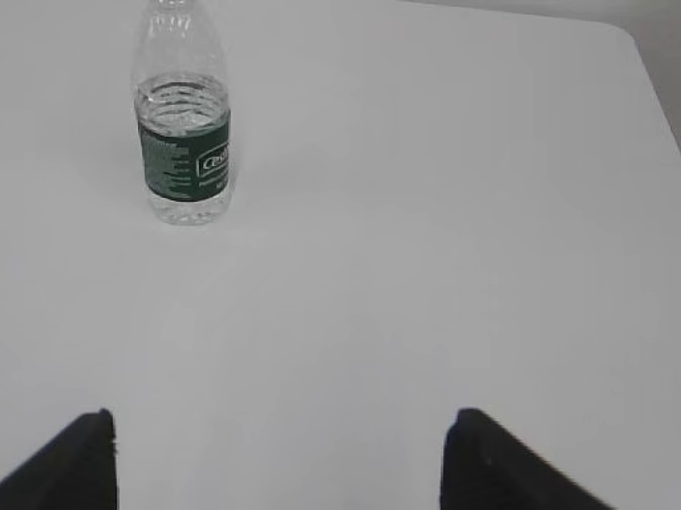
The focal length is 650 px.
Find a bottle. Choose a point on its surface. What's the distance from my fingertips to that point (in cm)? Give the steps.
Where the fingertips would meet: at (275, 430), depth ≈ 12.1 cm
Bottle: at (179, 92), depth ≈ 38.8 cm
Forward = object depth − fingertip depth = 38.8 − 12.1 = 26.7 cm
Right of the fingertips ≈ -5.9 cm
Down from the fingertips ≈ -14.6 cm
Distance = √(forward² + right² + down²) = √(26.7² + (-5.9)² + (-14.6)²) = 31.0 cm
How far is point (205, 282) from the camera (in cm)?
43.3
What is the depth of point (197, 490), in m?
0.35
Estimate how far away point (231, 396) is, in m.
0.38
